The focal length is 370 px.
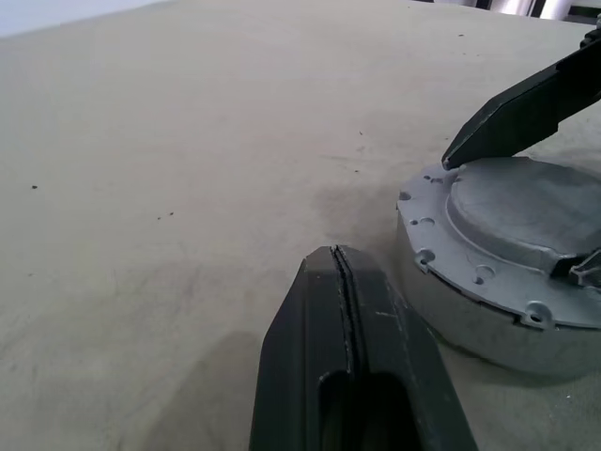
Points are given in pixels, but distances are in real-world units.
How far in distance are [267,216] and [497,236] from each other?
0.10m

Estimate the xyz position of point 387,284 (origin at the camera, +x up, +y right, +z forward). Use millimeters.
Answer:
(-11, 17, 71)

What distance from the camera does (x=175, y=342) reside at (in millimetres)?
121

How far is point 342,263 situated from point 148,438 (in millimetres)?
71

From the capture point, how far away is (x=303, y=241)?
0.527 feet

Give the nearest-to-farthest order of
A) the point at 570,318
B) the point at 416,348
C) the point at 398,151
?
1. the point at 416,348
2. the point at 570,318
3. the point at 398,151

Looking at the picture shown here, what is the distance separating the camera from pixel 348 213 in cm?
17.6

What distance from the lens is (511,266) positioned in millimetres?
105

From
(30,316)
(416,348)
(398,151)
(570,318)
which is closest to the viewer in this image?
(416,348)

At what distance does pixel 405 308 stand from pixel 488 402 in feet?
0.20

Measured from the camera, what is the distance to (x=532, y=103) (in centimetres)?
15.0

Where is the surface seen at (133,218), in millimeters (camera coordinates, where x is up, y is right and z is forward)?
(4, -77, 172)

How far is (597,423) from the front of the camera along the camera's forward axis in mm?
100

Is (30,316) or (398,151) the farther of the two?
(398,151)

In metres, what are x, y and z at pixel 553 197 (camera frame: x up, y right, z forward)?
(0.010, 0.086, 0.123)

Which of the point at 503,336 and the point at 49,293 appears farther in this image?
the point at 49,293

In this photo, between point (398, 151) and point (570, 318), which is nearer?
point (570, 318)

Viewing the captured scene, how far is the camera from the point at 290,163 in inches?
8.27

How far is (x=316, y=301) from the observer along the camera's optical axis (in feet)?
0.22

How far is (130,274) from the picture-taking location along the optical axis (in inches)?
5.70

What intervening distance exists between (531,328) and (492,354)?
15mm

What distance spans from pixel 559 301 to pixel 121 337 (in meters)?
0.13

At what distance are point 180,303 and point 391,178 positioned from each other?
12.4 cm
